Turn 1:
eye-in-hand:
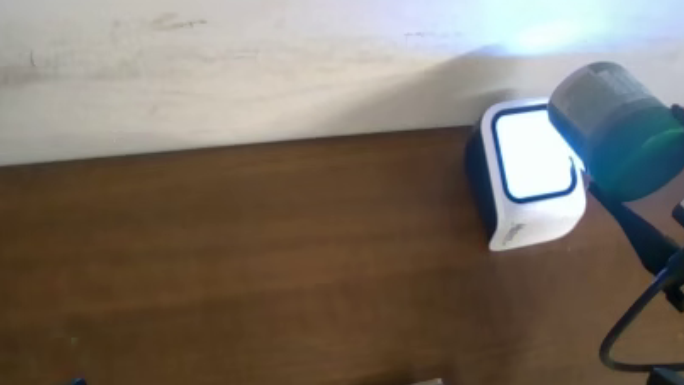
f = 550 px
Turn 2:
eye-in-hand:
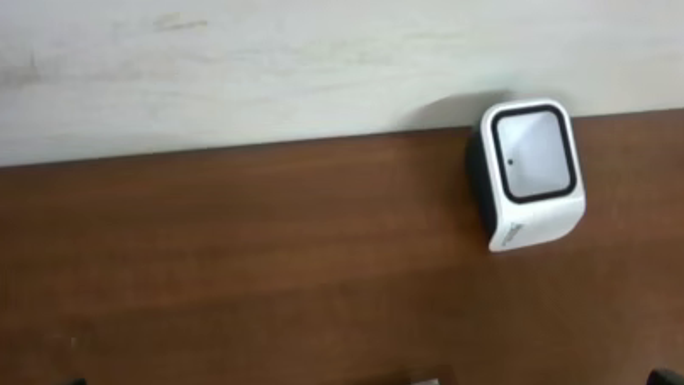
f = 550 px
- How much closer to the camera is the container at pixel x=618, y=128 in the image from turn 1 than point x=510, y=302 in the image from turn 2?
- 6.0 inches
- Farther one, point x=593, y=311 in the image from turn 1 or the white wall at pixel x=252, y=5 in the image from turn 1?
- point x=593, y=311 in the image from turn 1
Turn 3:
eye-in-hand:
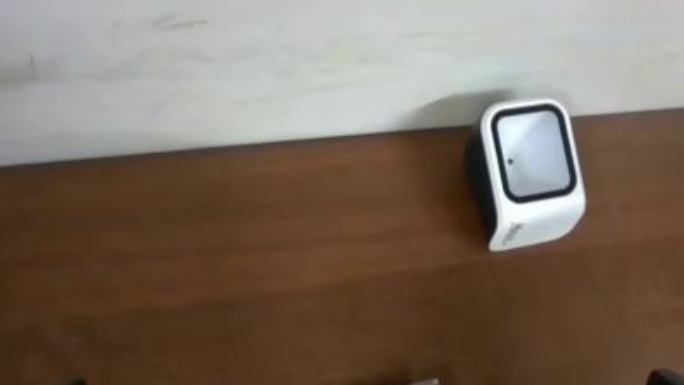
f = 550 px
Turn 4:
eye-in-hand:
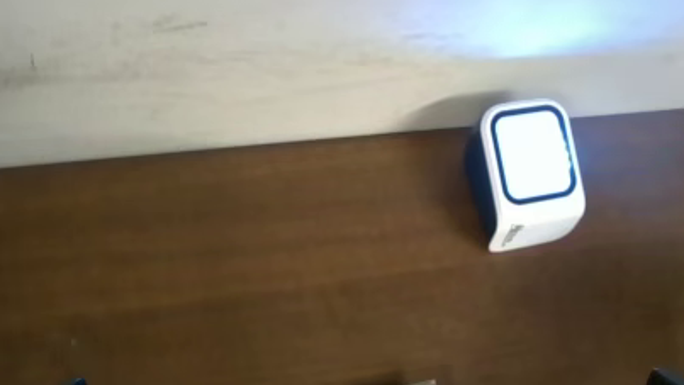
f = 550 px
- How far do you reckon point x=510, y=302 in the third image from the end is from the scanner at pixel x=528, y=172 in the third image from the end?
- 4.9 inches
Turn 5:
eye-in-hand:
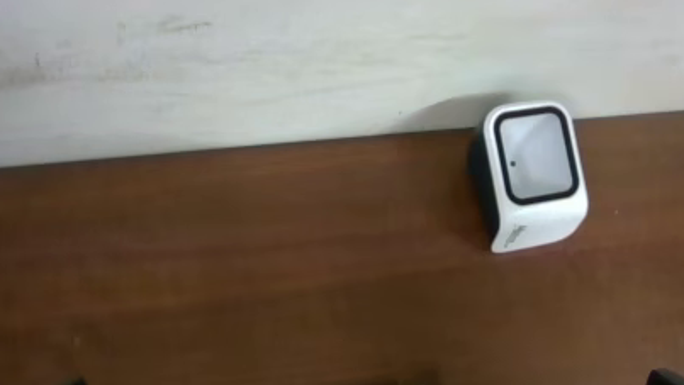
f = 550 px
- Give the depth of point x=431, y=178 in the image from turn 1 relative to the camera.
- 22.2 inches
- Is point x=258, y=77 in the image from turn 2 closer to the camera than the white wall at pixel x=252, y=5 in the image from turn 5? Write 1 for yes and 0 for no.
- 0
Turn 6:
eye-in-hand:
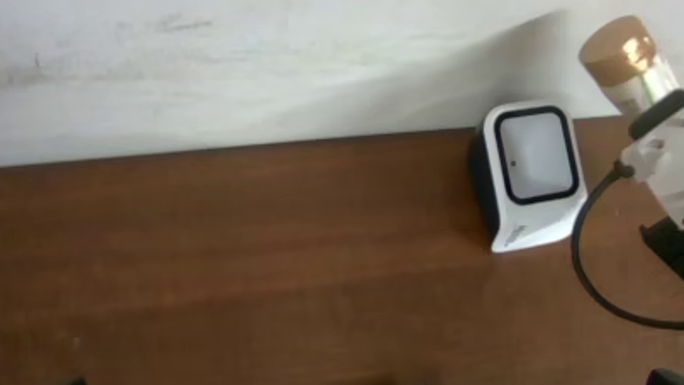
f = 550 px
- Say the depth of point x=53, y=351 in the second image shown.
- 18.2 inches
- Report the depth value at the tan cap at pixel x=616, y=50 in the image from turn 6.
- 15.0 inches
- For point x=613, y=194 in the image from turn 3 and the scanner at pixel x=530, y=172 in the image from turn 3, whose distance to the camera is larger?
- point x=613, y=194 in the image from turn 3
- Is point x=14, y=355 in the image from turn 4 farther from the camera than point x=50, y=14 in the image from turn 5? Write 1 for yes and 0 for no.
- 1
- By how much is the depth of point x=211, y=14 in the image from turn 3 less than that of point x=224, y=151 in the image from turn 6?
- 6.4 inches
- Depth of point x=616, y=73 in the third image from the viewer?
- 21.1 inches
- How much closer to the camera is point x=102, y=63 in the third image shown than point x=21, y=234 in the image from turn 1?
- 3.2 inches
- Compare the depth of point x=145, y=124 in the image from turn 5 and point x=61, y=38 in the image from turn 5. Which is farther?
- point x=145, y=124 in the image from turn 5
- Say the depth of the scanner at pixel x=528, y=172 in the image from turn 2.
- 19.2 inches
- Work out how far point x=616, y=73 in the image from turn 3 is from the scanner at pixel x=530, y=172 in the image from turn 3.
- 6.0 inches
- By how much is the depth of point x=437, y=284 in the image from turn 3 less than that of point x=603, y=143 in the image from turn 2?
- 3.2 inches
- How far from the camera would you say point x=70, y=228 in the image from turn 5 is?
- 20.1 inches
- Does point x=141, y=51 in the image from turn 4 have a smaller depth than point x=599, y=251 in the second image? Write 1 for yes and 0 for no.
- 1
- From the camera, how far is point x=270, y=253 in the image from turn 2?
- 20.2 inches
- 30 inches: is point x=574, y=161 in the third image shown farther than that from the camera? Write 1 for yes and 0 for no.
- 0
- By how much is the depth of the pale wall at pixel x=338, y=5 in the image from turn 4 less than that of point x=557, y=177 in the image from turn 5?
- 3.5 inches
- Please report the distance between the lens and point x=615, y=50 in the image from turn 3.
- 19.6 inches
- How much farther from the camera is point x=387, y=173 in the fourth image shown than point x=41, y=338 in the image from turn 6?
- 3.5 inches
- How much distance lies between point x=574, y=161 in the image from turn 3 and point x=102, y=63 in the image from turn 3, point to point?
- 15.9 inches
